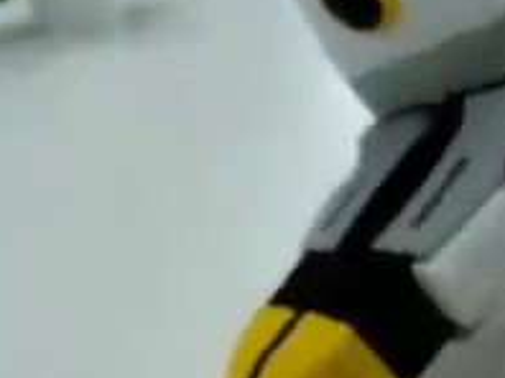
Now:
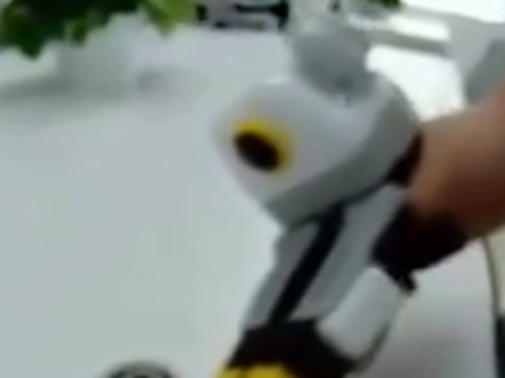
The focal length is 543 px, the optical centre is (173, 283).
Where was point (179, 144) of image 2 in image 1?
[185, 81]
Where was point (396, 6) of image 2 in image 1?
out of view
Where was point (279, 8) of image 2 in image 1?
out of view
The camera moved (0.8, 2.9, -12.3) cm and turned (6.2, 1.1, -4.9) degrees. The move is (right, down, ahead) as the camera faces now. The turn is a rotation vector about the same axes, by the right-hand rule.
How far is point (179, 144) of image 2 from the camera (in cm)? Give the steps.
Same point in image 1: (185, 81)
Lens distortion: too large to triangulate
Estimated depth ≈ 60.1 cm
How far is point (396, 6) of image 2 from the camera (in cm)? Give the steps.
Same point in image 1: out of view, so can't triangulate
Estimated depth ≈ 366.2 cm
